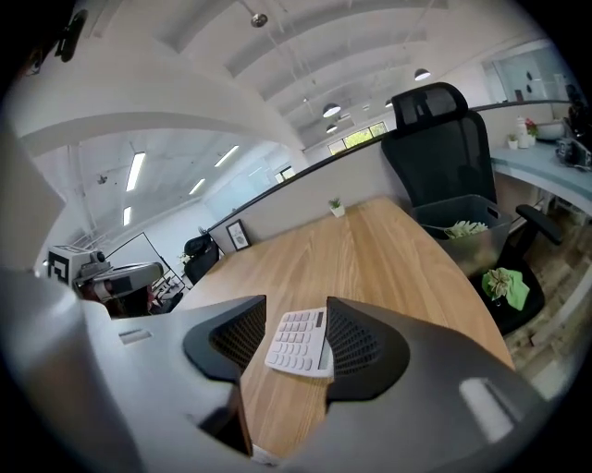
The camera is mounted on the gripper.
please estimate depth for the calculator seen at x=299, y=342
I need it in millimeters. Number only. 215
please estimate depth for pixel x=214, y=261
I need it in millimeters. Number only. 1223
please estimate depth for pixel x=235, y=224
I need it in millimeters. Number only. 942
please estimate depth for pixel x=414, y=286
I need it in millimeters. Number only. 202
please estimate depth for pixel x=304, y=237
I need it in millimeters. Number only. 639
